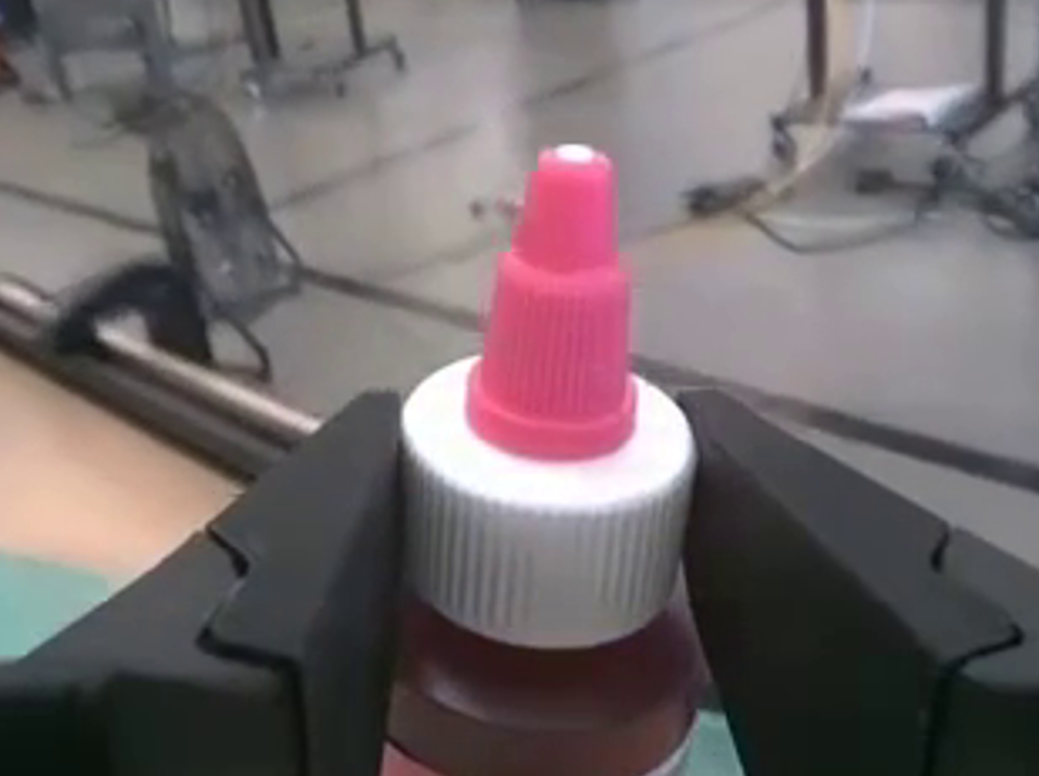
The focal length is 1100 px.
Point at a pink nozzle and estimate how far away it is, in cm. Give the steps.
Position in the image: (553, 394)
Edge pixels: (551, 152), (551, 458)
Apparent span = 458 − 152 = 306 px
Physical span ≈ 2.5 cm
Distance from the camera = focal length × physical span ÷ apparent span = 1100 × 2.5 ÷ 306 = 9.0 cm
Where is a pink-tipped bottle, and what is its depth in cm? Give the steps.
Position in the image: (546, 693)
Edge pixels: (406, 490), (685, 508)
Apparent span = √((685 − 406)² + (508 − 490)²) = 280 px
Physical span ≈ 2.3 cm
Distance from the camera = focal length × physical span ÷ apparent span = 1100 × 2.3 ÷ 280 = 9.0 cm
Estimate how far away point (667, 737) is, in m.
0.10
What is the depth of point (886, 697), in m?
0.06
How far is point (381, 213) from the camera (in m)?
3.27
